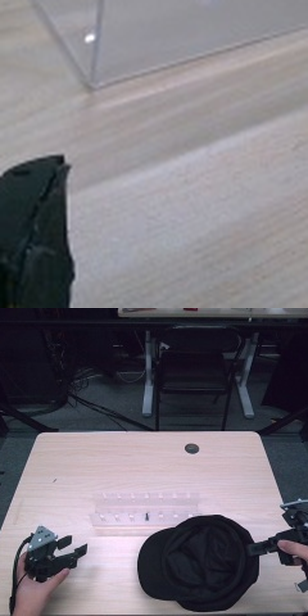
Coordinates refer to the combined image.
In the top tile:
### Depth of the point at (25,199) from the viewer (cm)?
Looks like 8.7 cm.

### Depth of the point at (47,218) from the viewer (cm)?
Looks like 8.8 cm.

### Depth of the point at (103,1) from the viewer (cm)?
Looks like 15.9 cm.

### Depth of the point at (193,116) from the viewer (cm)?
Looks like 19.1 cm.

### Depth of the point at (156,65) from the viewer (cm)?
Looks like 19.6 cm.

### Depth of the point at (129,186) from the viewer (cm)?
Looks like 17.1 cm.

